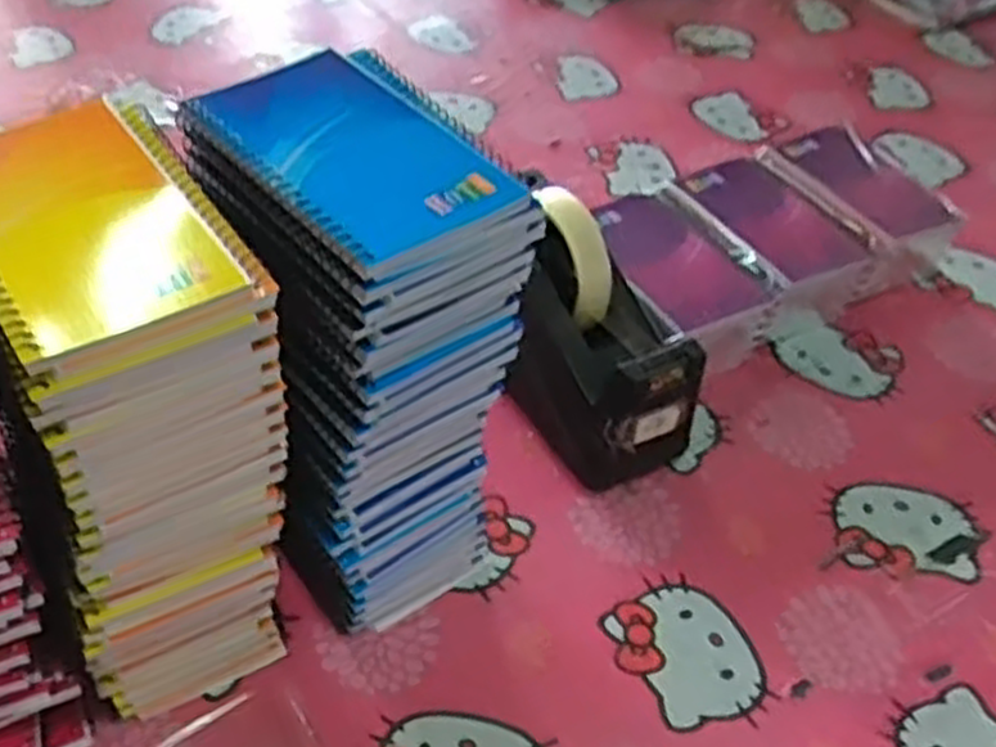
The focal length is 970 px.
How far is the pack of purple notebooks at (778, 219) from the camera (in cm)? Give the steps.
Endpoints: (641, 298), (936, 192)
Physical size: about 23.3 cm
Size in the image = sqrt((936 - 641)^2 + (298 - 192)^2) = 313 px
Distance = focal length * physical size / size in the image = 970 * 23.3 / 313 = 72.2 cm
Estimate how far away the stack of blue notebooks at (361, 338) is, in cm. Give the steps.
Endpoints: (321, 50), (458, 584)
Physical size: about 27.4 cm
Size in the image = sqrt((458 - 321)^2 + (584 - 50)^2) = 551 px
Distance = focal length * physical size / size in the image = 970 * 27.4 / 551 = 48.2 cm
